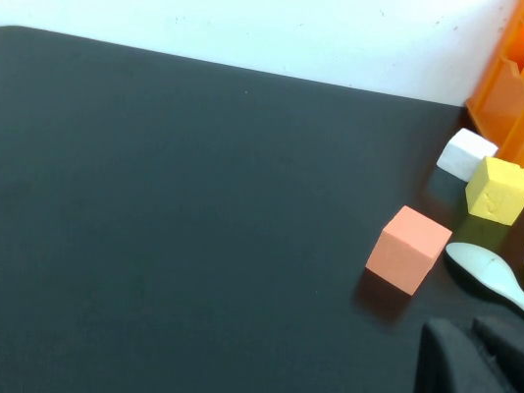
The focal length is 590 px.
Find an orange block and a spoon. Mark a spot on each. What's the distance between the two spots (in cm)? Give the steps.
Orange block: at (411, 243), depth ≈ 38.8 cm
Spoon: at (477, 260), depth ≈ 44.7 cm
Gap across the image ≈ 6.8 cm
Depth gap = 44.7 − 38.8 = 5.9 cm
Total distance = √(gap across the image² + depth gap²) = √(6.8² + 5.9²) = 9.0 cm
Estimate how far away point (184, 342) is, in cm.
34.0
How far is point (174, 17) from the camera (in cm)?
58.5
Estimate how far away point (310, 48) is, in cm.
60.9
